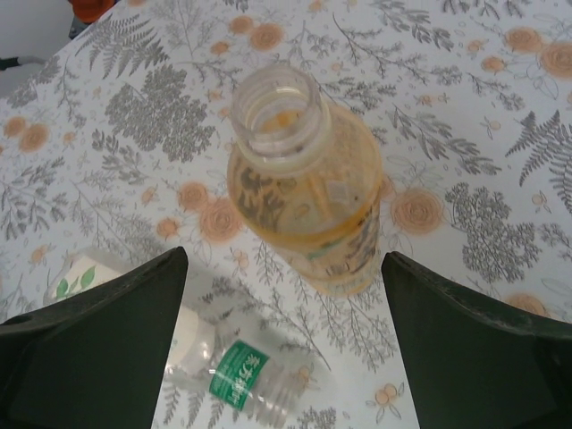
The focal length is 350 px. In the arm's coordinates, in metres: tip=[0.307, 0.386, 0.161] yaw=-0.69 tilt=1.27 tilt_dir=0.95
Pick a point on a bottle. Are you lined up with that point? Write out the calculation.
Bottle: pixel (303, 188)
Spot straight below the gripper: (283, 258)
Gap right in the image: about 0.016 m
Gap up in the image: about 0.013 m
Image right, in the arm's axes = (cos(yaw), sin(yaw)) = (cos(-0.69), sin(-0.69)) = (0.771, -0.637)
Image up, in the arm's axes = (-sin(yaw), cos(yaw)) = (0.637, 0.771)
Move = gap right * image right + gap up * image up = 0.016 * (0.771, -0.637) + 0.013 * (0.637, 0.771) = (0.021, 0.000) m
Goal = tip + move = (0.307, 0.386) + (0.021, 0.000) = (0.328, 0.386) m
Distance to move = sqrt(0.021^2 + 0.000^2) = 0.021 m
Lined up (within 0.02 m)? 0.021 >= 0.02, so no
